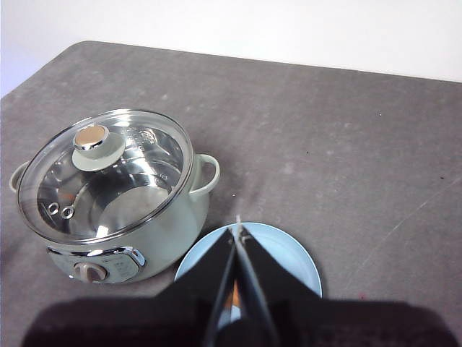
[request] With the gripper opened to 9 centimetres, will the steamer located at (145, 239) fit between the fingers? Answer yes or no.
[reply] No
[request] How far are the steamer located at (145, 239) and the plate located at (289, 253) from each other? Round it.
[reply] 21 centimetres
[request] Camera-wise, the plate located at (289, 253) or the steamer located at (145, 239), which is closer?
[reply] The steamer
